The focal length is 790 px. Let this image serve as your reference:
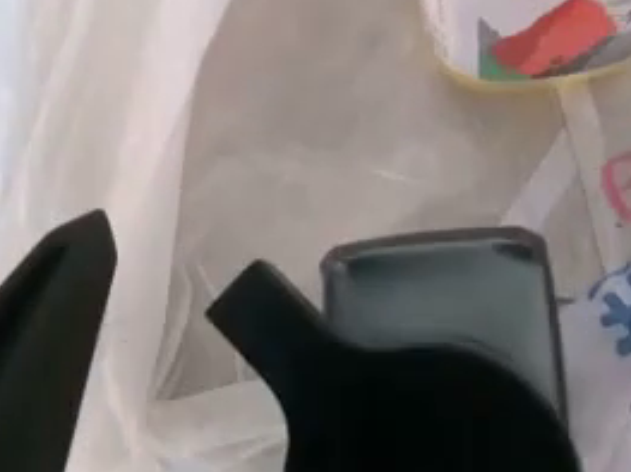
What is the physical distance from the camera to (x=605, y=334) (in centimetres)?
17.9

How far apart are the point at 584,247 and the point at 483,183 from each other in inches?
1.18

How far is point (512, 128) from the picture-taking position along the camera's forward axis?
0.647 ft

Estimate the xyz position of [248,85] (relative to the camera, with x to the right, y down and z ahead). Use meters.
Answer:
(-0.018, -0.040, 0.214)

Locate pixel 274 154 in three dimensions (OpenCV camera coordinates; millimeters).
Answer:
(-11, -22, 213)

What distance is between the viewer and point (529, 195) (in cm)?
19.6

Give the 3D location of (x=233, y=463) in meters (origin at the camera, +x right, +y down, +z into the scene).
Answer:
(-0.022, 0.061, 0.207)

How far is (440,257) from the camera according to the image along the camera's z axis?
0.116 meters

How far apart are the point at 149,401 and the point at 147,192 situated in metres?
0.058

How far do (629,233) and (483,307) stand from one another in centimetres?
9.2

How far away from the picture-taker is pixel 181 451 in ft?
0.700

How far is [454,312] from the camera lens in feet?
0.375

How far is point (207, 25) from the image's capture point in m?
0.211

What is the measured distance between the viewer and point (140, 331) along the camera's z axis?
21.7 centimetres

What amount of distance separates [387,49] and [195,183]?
0.063 meters

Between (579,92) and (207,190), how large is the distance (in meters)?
0.100

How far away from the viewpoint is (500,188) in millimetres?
198
